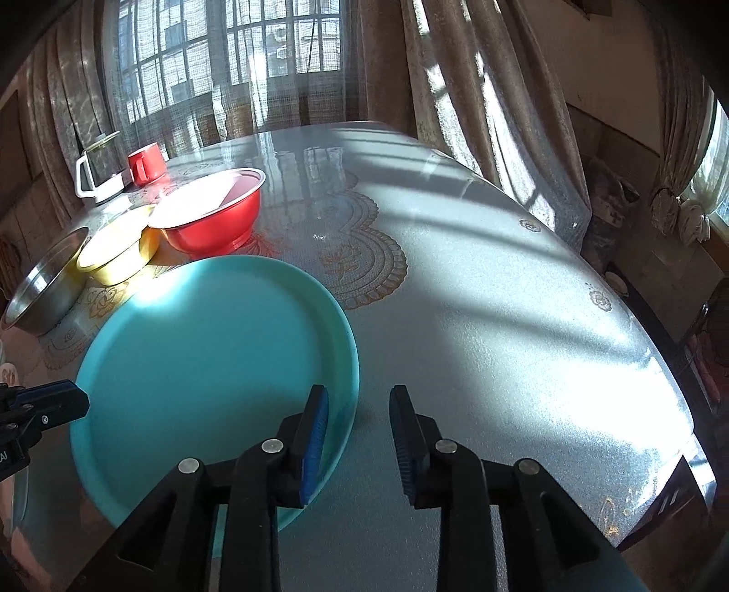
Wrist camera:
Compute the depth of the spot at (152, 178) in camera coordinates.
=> approx. 46.4 cm
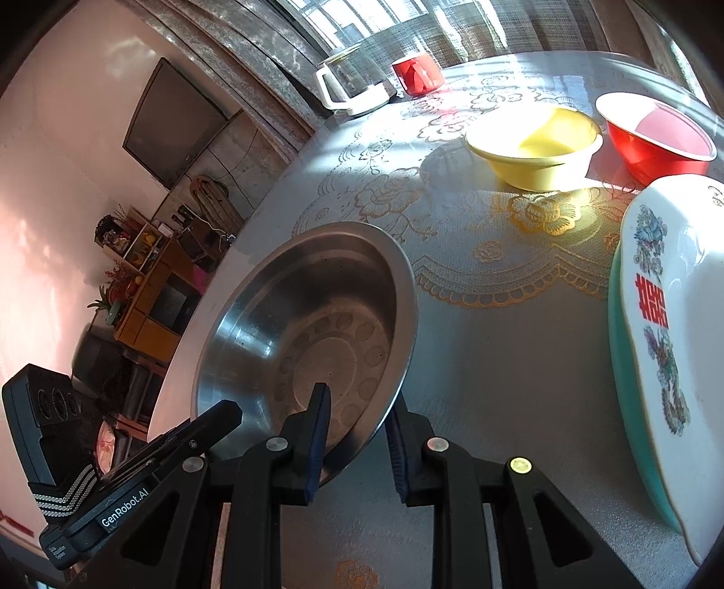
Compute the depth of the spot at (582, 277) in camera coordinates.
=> approx. 11.9 cm
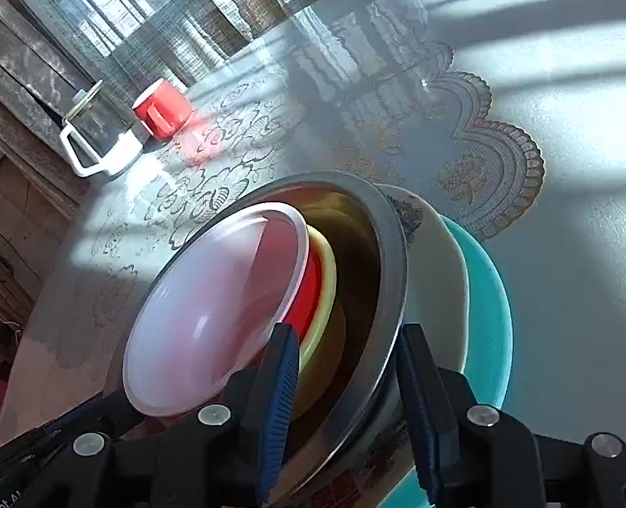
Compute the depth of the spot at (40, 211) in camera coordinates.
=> approx. 146.3 cm
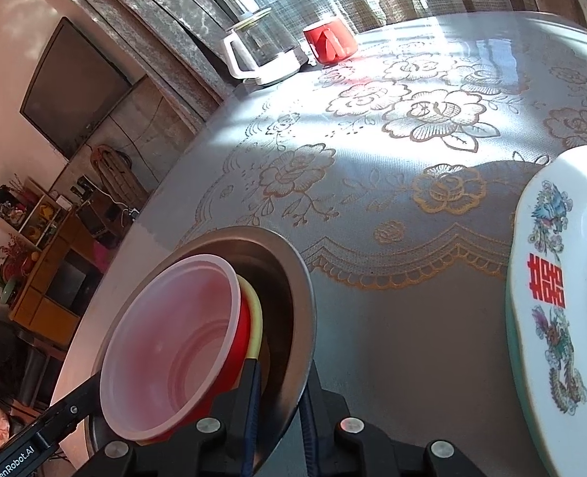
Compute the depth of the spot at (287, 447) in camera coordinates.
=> approx. 12.9 cm
